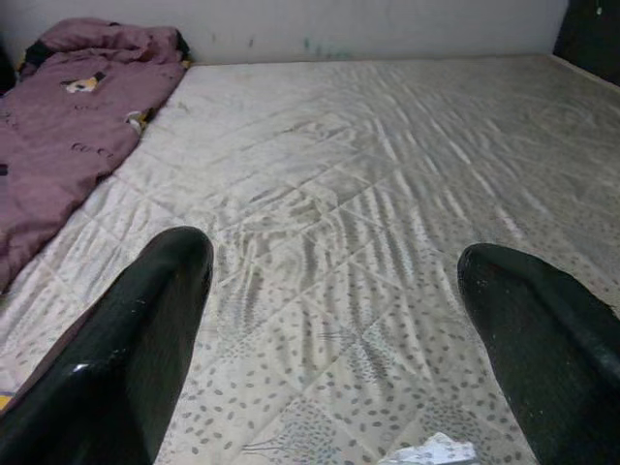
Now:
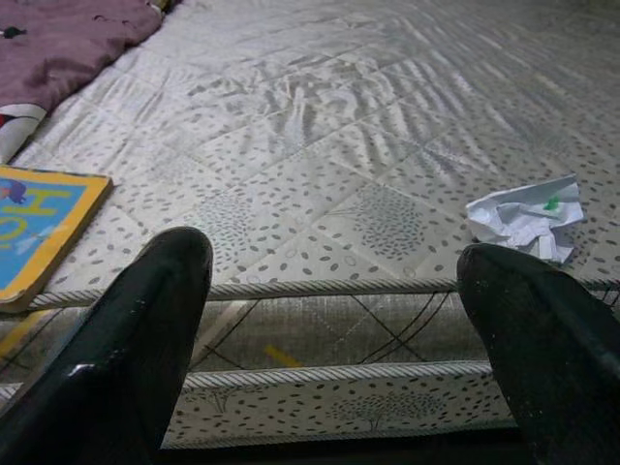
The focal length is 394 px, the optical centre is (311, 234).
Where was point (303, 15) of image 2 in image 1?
[278, 121]
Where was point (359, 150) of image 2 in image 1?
[295, 344]
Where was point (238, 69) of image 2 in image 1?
[200, 210]
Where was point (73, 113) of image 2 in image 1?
[30, 285]
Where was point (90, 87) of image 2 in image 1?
[54, 243]
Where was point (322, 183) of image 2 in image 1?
[248, 399]
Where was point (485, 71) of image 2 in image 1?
[446, 203]
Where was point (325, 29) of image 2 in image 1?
[296, 142]
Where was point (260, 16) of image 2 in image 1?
[235, 124]
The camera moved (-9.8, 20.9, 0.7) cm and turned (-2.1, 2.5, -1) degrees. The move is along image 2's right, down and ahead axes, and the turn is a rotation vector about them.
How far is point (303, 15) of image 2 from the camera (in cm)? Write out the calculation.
Same point in image 1: (278, 121)
Lens distortion: small
With the camera's turn undone = (278, 121) rotated by (2.1, -2.5, 1) degrees = (262, 104)
Shift in y = 104 − 15 = 89 px
Pixels from centre = 104 − 234 = -130 px
Depth = (focal length × move down − pixels from centre × move ahead) / shift = (394 × 20.9 − (-130) × 0.7) / 89 = (8234.6 − (-91)) / 89 = 8325.6 / 89 = 93.5 cm
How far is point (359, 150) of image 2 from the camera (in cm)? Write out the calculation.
Same point in image 1: (295, 344)
Lens distortion: small
With the camera's turn undone = (295, 344) rotated by (2.1, -2.5, 1) degrees = (276, 328)
Shift in y = 328 − 150 = 178 px
Pixels from centre = 328 − 234 = 94 px
Depth = (focal length × move down − pixels from centre × move ahead) / shift = (394 × 20.9 − 94 × 0.7) / 178 = (8234.6 − 65.8) / 178 = 8168.8 / 178 = 45.9 cm
